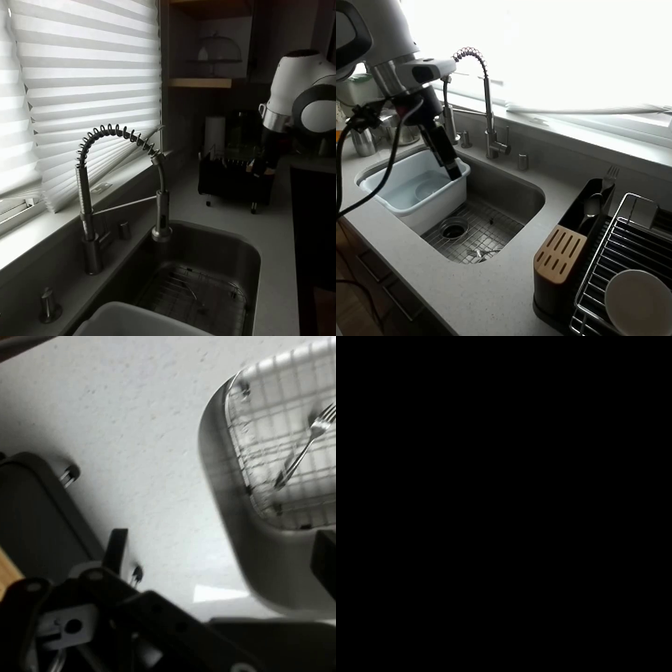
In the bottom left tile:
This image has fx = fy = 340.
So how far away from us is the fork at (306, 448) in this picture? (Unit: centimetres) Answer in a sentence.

Relative to the camera, the fork at (306, 448) sits at a depth of 59.2 centimetres.

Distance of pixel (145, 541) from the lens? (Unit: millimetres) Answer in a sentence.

The camera sees pixel (145, 541) at a depth of 510 millimetres.

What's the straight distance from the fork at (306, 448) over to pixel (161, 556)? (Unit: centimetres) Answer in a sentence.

distance from the fork at (306, 448) to pixel (161, 556) is roughly 31.0 centimetres

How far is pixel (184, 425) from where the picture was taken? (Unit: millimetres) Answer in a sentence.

Relative to the camera, pixel (184, 425) sits at a depth of 405 millimetres.

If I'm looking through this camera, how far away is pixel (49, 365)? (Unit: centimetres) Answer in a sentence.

From the lens, pixel (49, 365) is about 39.8 centimetres away.

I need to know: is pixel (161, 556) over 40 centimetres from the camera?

Yep.

